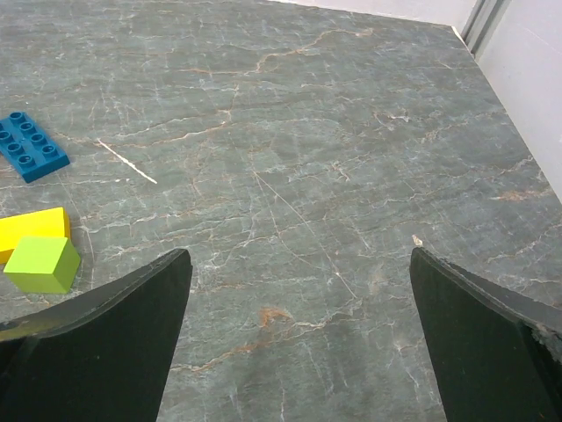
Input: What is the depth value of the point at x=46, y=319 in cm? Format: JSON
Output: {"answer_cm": 8}
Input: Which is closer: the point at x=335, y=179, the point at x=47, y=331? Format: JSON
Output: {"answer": "point at x=47, y=331"}
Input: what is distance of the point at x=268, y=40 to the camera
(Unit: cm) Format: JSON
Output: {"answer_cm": 44}
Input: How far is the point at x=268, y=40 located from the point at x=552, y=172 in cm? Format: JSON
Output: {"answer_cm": 34}
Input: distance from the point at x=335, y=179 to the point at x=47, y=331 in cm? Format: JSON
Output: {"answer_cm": 26}
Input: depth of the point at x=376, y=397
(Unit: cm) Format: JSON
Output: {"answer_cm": 21}
